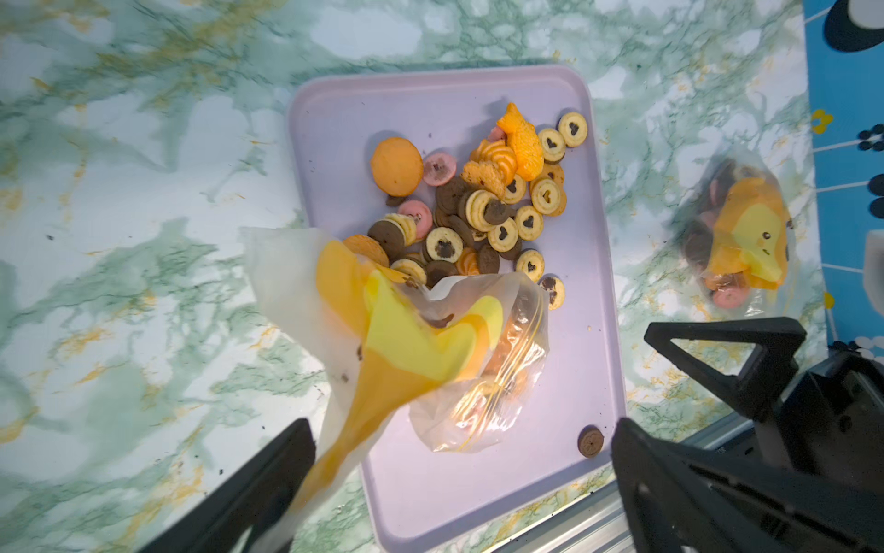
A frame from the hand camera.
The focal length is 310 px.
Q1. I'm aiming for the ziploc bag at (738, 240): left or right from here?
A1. Right.

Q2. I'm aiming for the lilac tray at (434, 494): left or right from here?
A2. Left.

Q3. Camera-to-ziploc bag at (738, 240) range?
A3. 0.318 meters.

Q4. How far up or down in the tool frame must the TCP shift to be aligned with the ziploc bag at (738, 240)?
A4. Down 0.040 meters.

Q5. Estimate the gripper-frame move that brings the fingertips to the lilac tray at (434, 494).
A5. Left 0.021 meters, then down 0.224 meters, then forward 0.103 meters.

